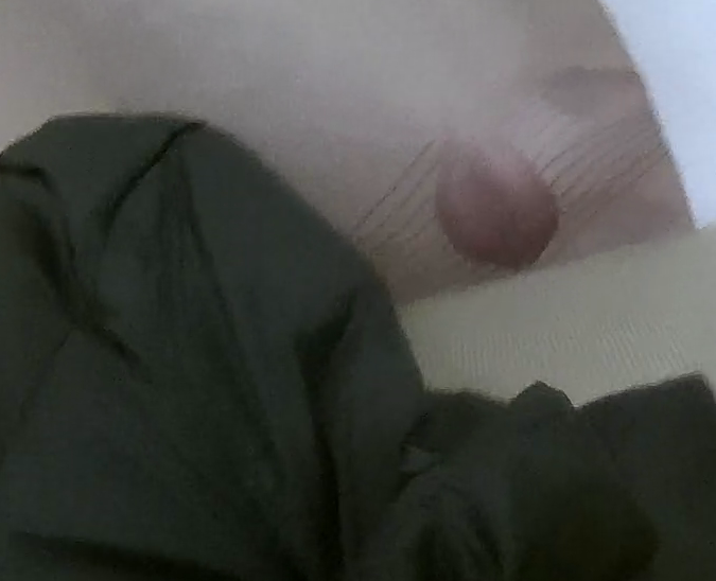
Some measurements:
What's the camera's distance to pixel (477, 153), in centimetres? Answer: 40.1 cm
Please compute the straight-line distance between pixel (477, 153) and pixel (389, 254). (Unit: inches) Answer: 2.9 in
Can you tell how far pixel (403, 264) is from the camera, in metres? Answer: 0.428 m
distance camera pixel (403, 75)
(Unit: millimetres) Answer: 386 mm
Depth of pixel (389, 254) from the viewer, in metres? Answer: 0.427 m
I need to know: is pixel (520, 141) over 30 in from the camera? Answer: no
